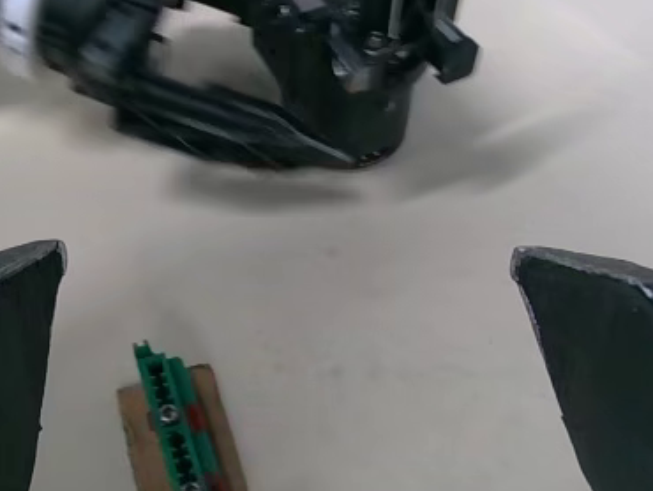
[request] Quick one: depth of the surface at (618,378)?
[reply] The camera sees the surface at (618,378) at a depth of 8.5 centimeters.
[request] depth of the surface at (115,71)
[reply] The distance from the camera to the surface at (115,71) is 20.3 centimeters.
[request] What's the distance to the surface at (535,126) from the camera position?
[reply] In camera coordinates, the surface at (535,126) has a depth of 26.5 centimeters.
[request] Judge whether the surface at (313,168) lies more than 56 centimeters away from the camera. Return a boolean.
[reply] false
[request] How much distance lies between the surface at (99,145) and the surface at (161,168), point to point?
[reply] Measured point to point, the surface at (99,145) and the surface at (161,168) are 2.7 centimeters apart.
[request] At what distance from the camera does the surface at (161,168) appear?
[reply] The distance between the lens and the surface at (161,168) is 24.2 centimeters.
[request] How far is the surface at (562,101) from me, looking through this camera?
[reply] The depth of the surface at (562,101) is 27.5 centimeters.
